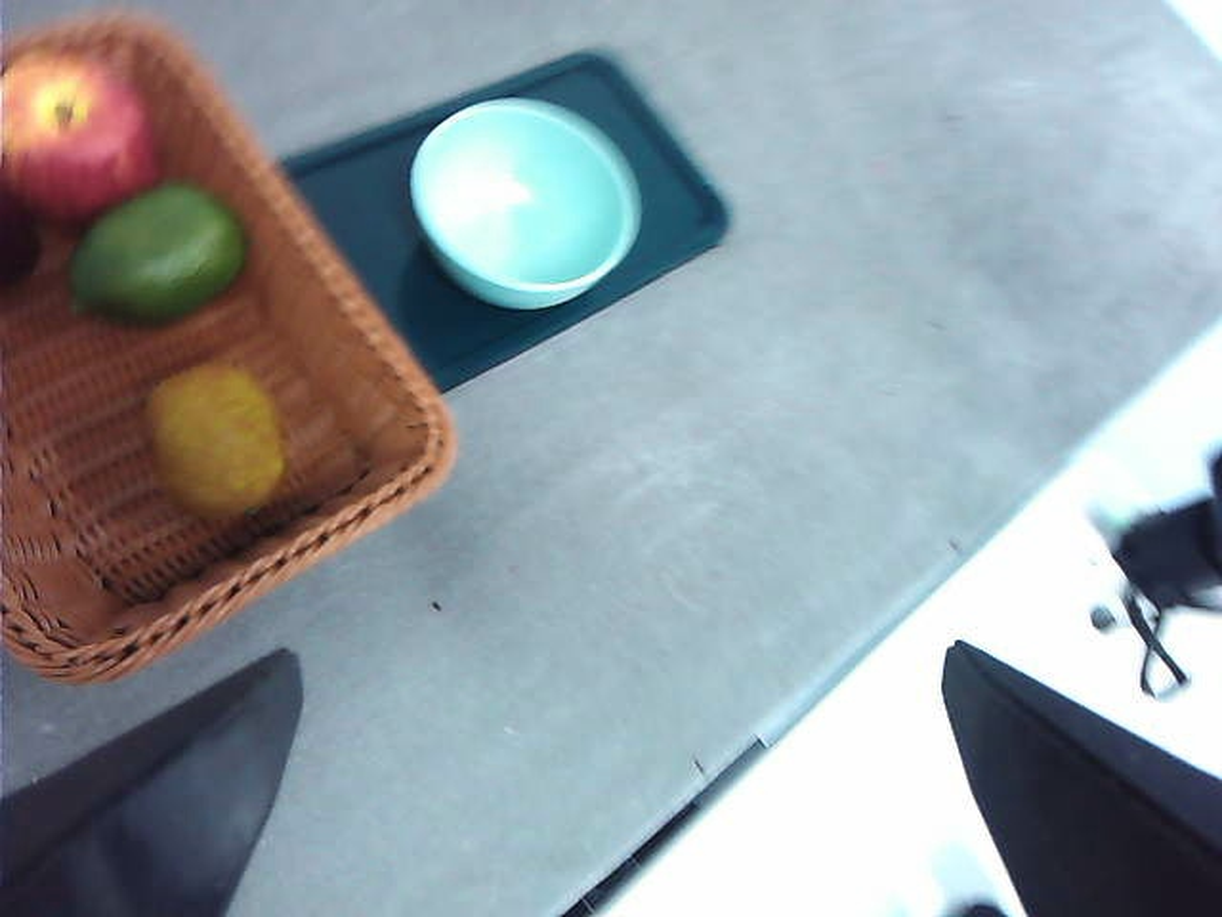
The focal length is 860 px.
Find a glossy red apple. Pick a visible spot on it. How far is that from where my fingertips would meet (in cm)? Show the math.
Where the fingertips would meet: pixel (632, 668), depth ≈ 12.3 cm
Glossy red apple: pixel (75, 132), depth ≈ 39.0 cm
Ahead = object depth − fingertip depth = 39.0 − 12.3 = 26.7 cm
Right of the fingertips ≈ -24.8 cm
Down from the fingertips ≈ -17.7 cm
Total distance = √(ahead² + right² + down²) = √(26.7² + (-24.8)² + (-17.7)²) = 40.5 cm
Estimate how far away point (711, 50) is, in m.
0.638
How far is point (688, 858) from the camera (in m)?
0.429
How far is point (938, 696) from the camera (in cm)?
49.8
